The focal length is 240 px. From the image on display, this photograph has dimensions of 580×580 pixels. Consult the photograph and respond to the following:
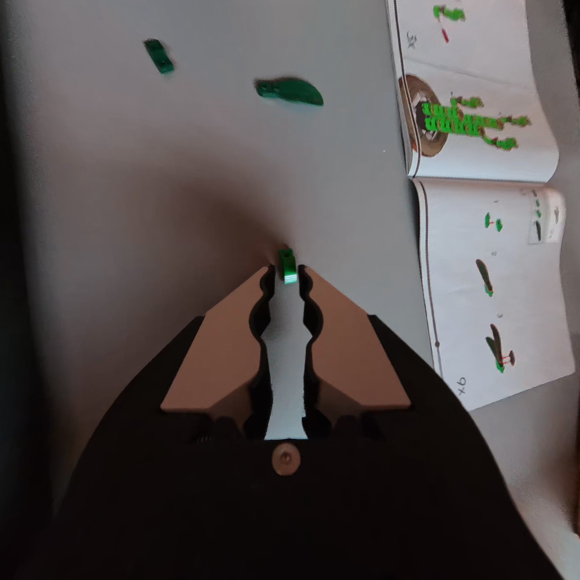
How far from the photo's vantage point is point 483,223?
0.210 metres

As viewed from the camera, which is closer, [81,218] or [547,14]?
[81,218]

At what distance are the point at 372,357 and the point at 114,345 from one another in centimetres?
12.9

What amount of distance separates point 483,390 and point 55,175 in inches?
12.85

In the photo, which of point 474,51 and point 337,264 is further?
point 474,51

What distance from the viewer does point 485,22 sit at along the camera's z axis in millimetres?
232

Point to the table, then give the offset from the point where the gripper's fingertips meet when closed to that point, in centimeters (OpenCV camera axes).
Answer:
[188, 163], offset (-5.9, -6.2, -0.9)

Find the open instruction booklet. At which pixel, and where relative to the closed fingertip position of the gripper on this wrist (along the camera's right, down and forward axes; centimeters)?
(477,257), offset (16.3, -1.5, 5.7)

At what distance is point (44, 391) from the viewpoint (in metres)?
0.116

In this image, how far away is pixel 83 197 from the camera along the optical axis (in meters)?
0.127

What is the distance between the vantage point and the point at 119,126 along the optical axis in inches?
5.29

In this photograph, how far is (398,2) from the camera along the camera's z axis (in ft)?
0.657

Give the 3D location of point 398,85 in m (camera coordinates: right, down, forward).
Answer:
(0.087, -0.164, 0.195)

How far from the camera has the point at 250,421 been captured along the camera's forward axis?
0.469ft

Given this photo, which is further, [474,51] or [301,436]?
[474,51]

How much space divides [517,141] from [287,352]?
28.4cm

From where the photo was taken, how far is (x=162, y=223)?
0.138m

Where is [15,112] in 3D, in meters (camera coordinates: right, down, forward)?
(-0.136, -0.088, 0.120)

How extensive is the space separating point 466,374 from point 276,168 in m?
0.219
